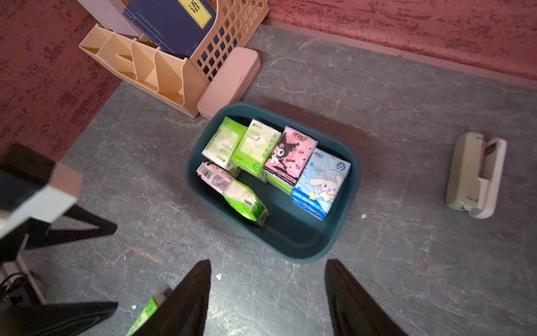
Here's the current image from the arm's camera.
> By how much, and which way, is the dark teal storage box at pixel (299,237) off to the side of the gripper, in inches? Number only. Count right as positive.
+2.0
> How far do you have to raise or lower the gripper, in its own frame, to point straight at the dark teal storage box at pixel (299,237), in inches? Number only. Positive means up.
-5.3
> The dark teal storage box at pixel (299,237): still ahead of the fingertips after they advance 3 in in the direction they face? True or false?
true
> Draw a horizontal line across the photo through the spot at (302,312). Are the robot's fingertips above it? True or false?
true
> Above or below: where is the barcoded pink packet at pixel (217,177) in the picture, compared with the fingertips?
above
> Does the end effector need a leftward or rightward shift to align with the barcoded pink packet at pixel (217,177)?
left
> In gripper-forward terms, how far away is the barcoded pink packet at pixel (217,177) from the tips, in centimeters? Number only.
19.0
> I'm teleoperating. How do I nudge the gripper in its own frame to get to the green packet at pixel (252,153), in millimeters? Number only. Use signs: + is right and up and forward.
[-21, -26, +202]
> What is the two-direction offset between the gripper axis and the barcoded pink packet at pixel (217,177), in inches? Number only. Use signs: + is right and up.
[-3.0, -2.4]
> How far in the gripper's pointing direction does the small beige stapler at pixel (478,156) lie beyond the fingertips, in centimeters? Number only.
16.3
